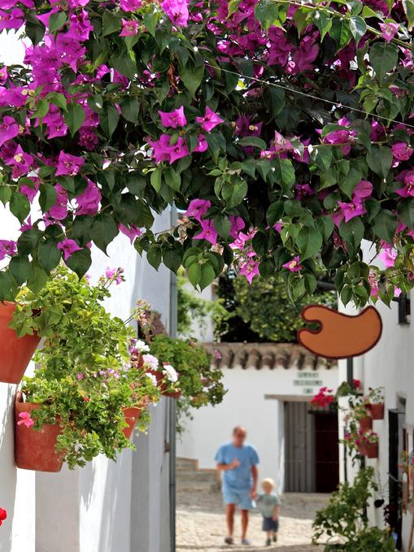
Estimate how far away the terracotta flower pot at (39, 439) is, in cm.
483.6
